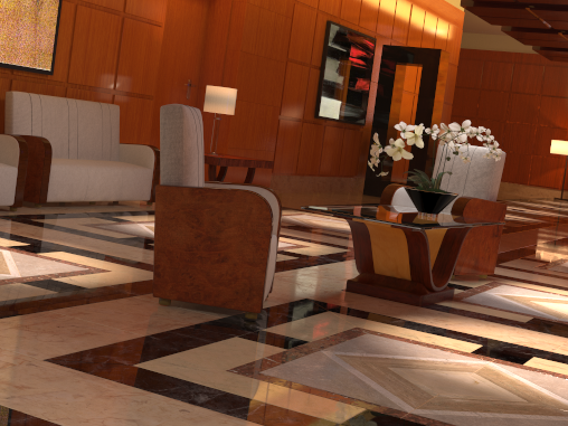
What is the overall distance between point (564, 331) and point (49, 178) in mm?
4349

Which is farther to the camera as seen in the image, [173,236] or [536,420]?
[173,236]

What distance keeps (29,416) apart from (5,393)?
221mm

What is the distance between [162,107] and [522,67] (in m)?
23.5

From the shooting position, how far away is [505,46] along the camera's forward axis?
27127 millimetres

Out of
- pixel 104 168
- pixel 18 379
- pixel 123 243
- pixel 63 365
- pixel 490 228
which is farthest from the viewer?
pixel 104 168

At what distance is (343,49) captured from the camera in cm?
1521

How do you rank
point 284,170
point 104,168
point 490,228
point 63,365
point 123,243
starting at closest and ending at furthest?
point 63,365 → point 123,243 → point 490,228 → point 104,168 → point 284,170

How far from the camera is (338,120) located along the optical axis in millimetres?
15410

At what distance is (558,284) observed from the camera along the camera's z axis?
25.6 feet

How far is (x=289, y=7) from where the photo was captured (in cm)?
1305

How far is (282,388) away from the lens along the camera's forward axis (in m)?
3.55

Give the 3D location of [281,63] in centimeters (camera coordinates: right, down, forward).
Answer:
(-4, -199, 1309)

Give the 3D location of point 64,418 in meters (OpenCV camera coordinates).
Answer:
(-0.63, 0.59, 2.85)

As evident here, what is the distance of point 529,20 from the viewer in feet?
56.4

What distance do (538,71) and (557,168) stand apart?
2622mm

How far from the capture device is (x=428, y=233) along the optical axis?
6399mm

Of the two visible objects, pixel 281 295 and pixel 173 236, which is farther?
pixel 281 295

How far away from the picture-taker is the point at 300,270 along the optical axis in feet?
21.7

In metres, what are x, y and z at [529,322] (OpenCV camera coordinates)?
(1.38, 0.61, 5.79)

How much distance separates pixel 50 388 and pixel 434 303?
329 cm

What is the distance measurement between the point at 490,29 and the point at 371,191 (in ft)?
37.4
